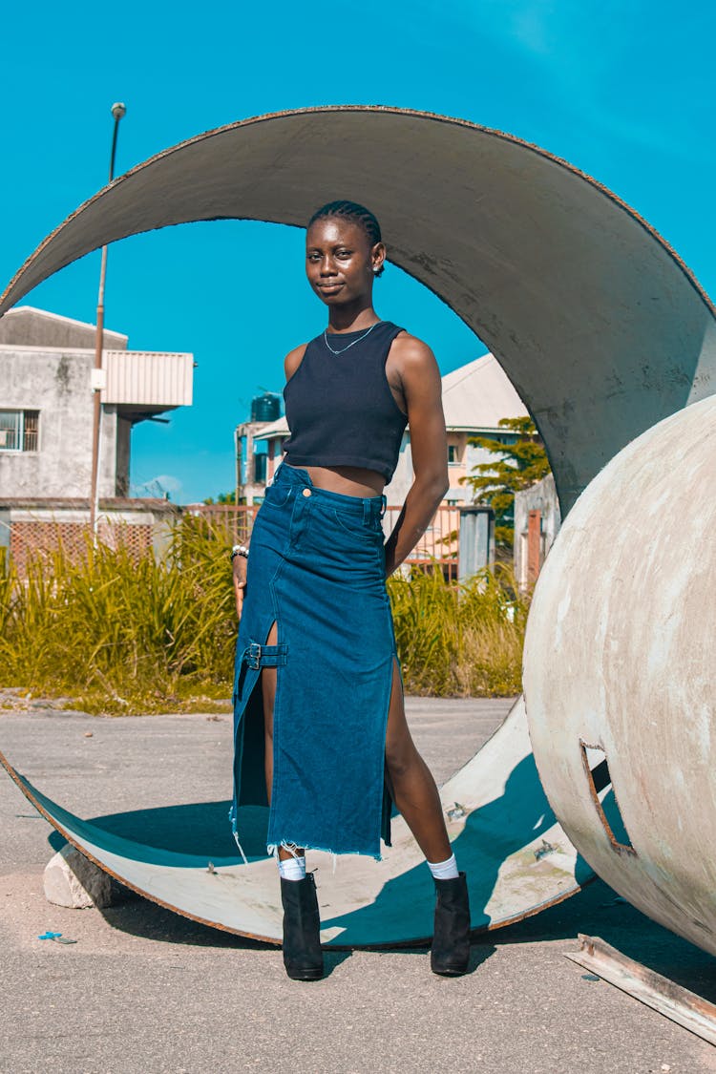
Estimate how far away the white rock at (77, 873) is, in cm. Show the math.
Edge pixels: (42, 879), (110, 879)
True size ≈ 21.0 cm
Size in pixels = 110 - 42 = 68 px
Focal length ≈ 1190 px
Depth = focal length · true size / size in pixels = 1190 · 21.0 / 68 = 367.5 cm
